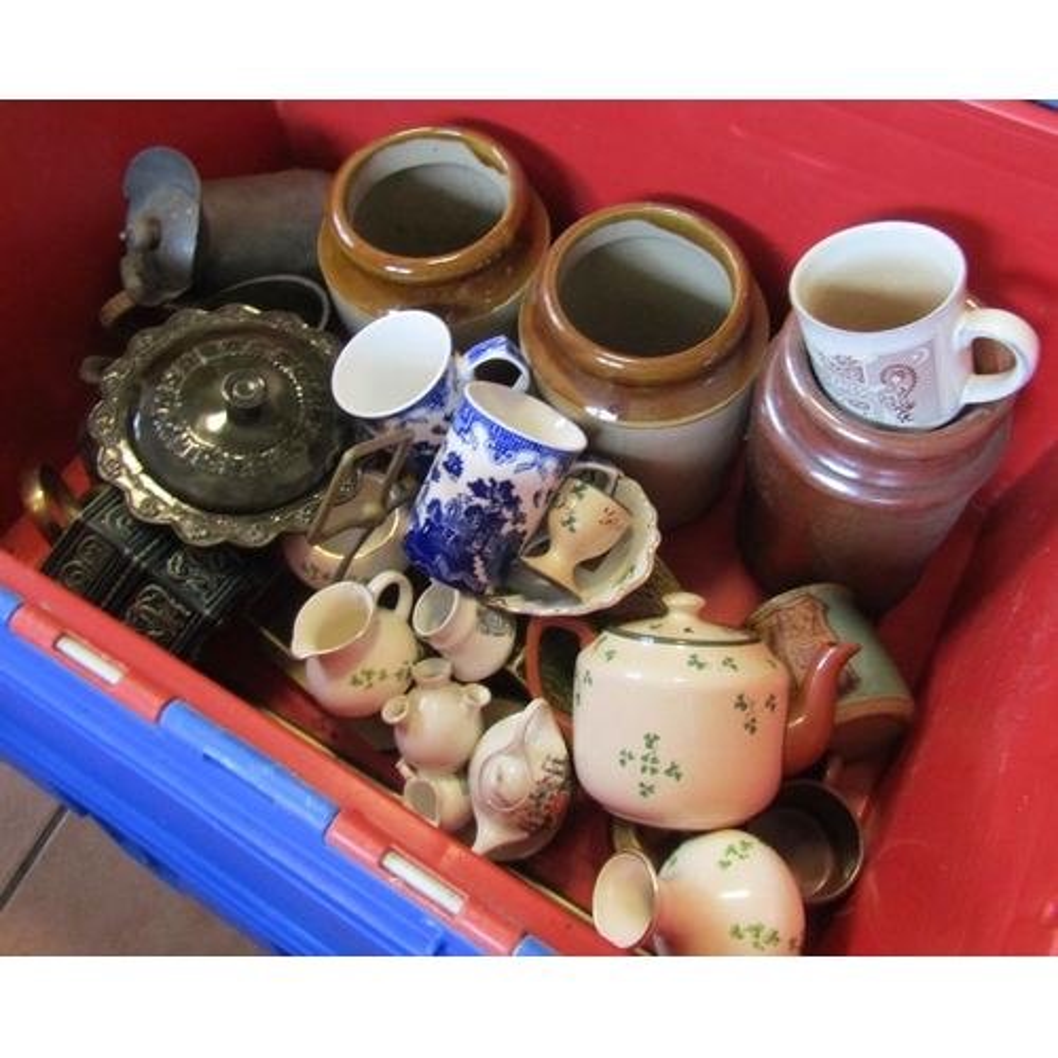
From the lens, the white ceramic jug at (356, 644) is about 91.9 cm away.
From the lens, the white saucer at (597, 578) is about 94.6 cm away.
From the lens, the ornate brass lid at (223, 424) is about 96.0 cm away.
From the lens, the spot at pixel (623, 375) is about 89.7 cm away.
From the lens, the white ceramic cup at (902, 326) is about 82.7 cm away.
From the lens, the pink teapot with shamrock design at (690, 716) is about 83.1 cm away.
